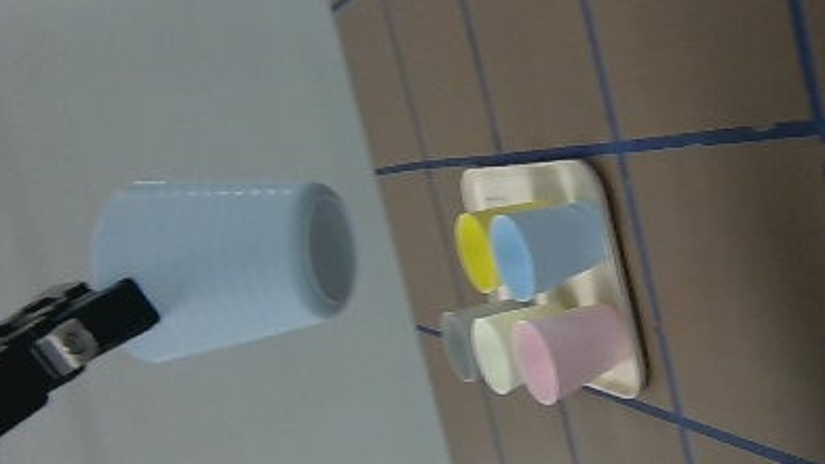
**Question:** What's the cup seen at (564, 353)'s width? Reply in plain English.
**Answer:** The estimated width of the cup seen at (564, 353) is 0.055 meters.

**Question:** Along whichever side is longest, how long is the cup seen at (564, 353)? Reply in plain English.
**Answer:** In the real world, the longest dimension of the cup seen at (564, 353) is about 0.087 meters.

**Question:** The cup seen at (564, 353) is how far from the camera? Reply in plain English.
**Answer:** The distance between the lens and the cup seen at (564, 353) is 0.744 meters.

